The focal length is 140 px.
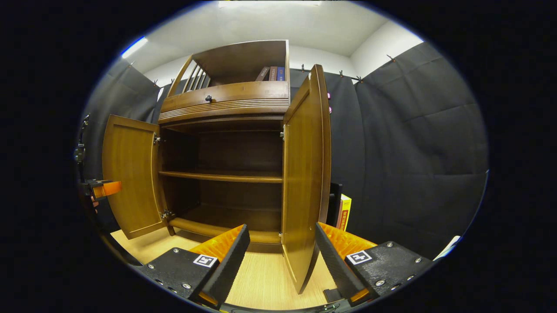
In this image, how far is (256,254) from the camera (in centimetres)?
45.8

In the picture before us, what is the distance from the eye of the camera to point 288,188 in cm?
36.0

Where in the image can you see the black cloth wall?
(413, 152)

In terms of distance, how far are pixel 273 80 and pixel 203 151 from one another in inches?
25.87

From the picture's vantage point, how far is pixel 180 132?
0.603 m

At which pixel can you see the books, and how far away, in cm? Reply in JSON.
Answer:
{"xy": [272, 73], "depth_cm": 66.9}

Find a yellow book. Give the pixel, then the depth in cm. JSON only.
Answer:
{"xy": [344, 212], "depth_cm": 48.4}

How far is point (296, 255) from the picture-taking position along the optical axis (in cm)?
22.6

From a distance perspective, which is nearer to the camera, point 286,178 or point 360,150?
point 286,178

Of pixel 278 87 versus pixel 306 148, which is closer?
pixel 306 148

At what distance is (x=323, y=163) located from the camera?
0.494ft

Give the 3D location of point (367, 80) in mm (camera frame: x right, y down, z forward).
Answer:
(837, -861, 909)

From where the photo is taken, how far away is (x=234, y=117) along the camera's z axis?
0.451 m

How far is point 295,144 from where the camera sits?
0.291 m

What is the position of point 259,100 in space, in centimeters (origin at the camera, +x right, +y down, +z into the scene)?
(-7.1, -23.6, 44.3)

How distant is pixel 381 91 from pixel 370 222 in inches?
48.01

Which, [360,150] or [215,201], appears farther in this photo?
[360,150]

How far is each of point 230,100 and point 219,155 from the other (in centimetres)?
46.6

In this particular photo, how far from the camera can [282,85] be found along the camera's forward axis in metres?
0.448

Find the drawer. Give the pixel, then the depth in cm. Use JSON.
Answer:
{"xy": [226, 99], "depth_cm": 44.6}

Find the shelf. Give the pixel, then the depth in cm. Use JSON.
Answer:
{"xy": [219, 176], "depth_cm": 46.6}

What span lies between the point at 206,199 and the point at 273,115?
2.491 ft
